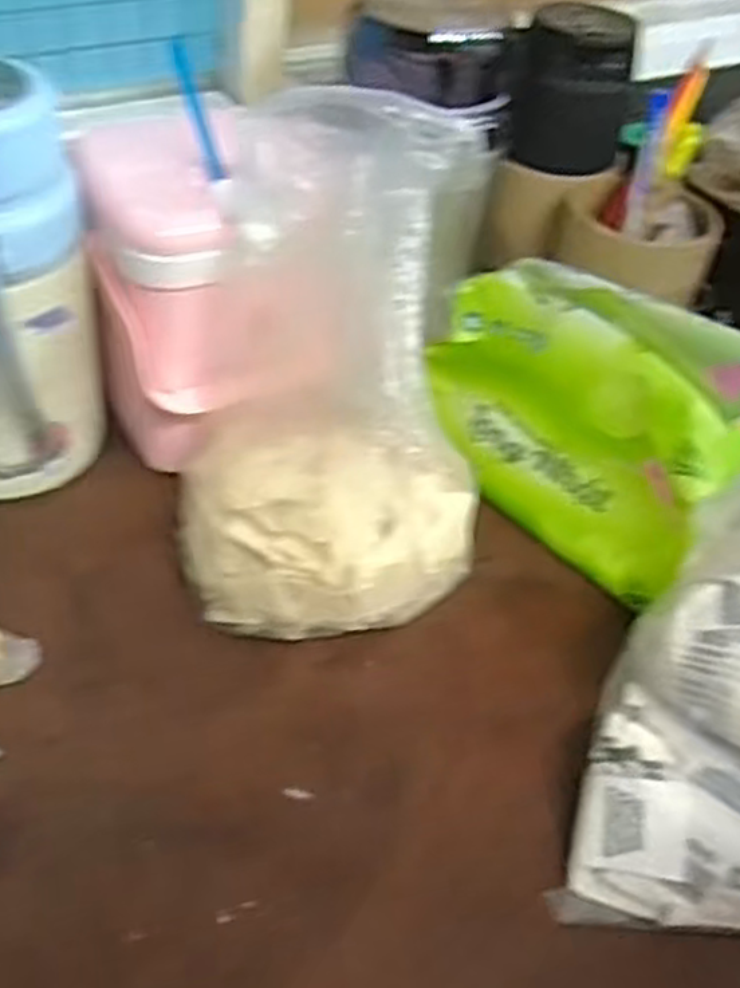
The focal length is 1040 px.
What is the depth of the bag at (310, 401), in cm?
45.2
